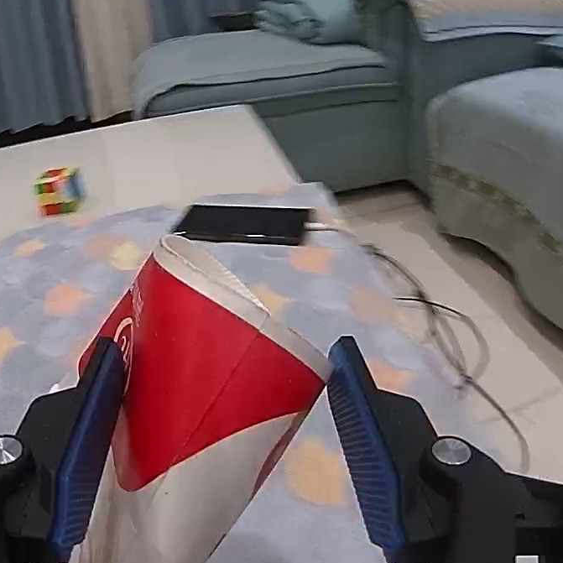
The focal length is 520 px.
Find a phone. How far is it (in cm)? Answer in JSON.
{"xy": [205, 222], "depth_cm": 63.5}
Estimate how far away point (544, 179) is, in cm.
84.4
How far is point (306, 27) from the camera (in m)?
1.522
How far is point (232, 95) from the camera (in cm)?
128.3
